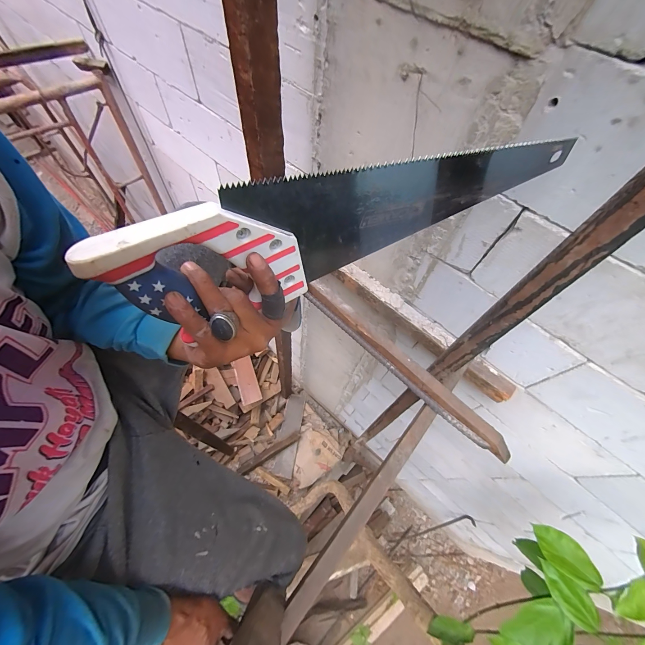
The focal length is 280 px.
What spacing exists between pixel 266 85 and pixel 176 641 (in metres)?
0.93

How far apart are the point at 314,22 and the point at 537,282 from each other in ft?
2.06

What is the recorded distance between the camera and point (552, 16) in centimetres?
36.2

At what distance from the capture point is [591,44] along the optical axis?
1.176 ft

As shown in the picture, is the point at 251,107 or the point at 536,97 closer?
the point at 536,97

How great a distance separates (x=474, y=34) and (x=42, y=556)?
2.959ft

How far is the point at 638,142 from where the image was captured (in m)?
0.38

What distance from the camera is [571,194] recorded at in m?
0.46

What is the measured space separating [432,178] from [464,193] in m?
0.07

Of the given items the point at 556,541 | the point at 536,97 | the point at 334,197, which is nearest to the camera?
the point at 334,197

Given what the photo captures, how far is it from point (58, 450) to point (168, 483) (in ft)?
0.60

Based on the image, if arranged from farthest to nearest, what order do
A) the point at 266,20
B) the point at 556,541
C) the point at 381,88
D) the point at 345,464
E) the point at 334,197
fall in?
the point at 345,464 > the point at 556,541 > the point at 381,88 > the point at 266,20 > the point at 334,197

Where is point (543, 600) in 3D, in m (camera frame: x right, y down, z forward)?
(0.457, 0.574, 0.587)

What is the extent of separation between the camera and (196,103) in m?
0.97

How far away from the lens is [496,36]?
0.40 m

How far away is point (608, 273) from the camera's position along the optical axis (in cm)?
49.1

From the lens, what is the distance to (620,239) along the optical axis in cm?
30.3

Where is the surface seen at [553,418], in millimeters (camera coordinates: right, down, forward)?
(619, 257, 762)

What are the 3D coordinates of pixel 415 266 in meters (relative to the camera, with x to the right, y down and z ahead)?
(0.254, -0.152, 0.776)

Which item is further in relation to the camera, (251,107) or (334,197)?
(251,107)

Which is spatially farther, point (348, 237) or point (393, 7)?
point (393, 7)

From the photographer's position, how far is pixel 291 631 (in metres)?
0.47

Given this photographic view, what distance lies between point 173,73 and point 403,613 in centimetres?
320.7
